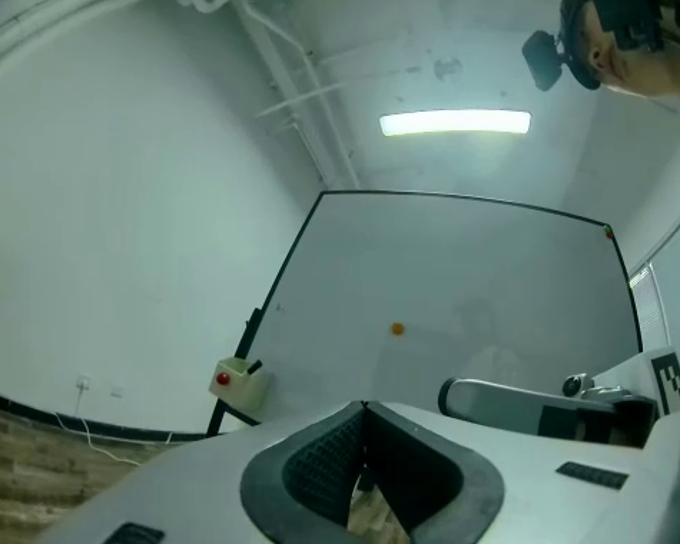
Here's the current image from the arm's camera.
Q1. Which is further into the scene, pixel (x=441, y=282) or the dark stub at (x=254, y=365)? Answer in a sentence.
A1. Comparing pixel (x=441, y=282) with the dark stub at (x=254, y=365), the object at greater depth is pixel (x=441, y=282).

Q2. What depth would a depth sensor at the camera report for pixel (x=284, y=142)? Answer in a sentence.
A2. The photo places pixel (x=284, y=142) at a depth of 2361 mm.

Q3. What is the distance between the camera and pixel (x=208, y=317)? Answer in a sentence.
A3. Pixel (x=208, y=317) lies at roughly 1802 mm from the camera.

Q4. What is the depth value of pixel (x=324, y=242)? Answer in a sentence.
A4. The range from the camera to pixel (x=324, y=242) is 805 mm.

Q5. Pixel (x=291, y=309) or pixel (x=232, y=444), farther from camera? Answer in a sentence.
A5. Comparing how far pixel (x=291, y=309) and pixel (x=232, y=444) are from the camera, the farther is pixel (x=291, y=309).

